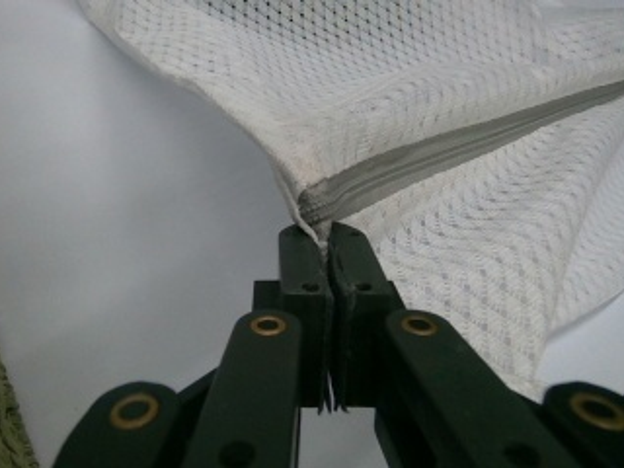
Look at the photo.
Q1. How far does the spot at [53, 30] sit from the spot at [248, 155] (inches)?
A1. 5.3 in

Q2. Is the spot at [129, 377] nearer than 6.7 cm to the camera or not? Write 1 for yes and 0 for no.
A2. 0

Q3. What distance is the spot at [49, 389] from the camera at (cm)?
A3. 12.2 cm

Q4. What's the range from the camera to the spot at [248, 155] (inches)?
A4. 7.7 in

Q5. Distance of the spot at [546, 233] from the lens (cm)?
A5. 18.1 cm

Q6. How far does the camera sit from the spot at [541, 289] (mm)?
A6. 161 mm

